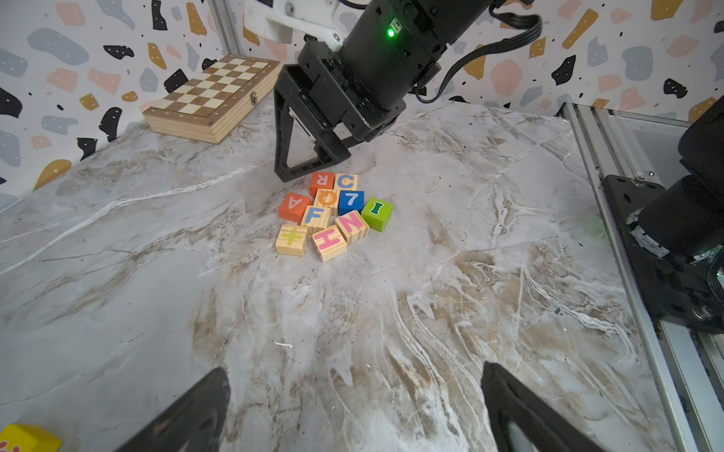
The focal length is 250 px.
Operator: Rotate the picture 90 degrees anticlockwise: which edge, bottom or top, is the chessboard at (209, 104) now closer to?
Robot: bottom
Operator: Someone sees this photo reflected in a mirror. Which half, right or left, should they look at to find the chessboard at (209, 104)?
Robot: right
